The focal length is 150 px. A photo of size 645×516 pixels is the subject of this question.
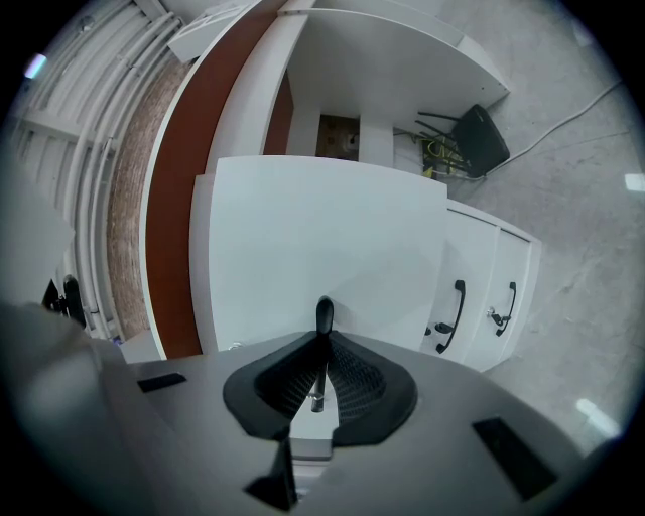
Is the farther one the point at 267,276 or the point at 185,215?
the point at 185,215

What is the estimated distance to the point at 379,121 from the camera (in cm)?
50.8

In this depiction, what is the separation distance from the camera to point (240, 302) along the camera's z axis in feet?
0.353

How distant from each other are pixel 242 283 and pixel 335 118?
0.821 metres

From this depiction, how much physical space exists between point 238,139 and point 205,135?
0.150 ft

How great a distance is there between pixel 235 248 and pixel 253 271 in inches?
0.88

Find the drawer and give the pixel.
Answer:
(302,241)

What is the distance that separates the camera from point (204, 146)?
13.7 cm

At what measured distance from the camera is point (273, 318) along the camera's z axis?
0.108m

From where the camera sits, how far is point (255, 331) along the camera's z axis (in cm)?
10.8

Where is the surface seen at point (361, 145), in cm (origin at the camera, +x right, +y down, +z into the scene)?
(15.7, -45.7, 53.4)

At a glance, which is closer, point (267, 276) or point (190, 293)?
point (267, 276)

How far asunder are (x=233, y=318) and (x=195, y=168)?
177mm

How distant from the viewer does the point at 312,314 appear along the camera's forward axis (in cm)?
10.8

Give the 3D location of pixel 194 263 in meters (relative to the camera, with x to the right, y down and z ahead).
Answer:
(-0.153, 0.008, 0.149)

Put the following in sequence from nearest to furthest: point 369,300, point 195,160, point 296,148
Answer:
1. point 369,300
2. point 195,160
3. point 296,148

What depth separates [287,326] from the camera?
10.8 centimetres

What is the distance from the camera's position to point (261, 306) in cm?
10.8
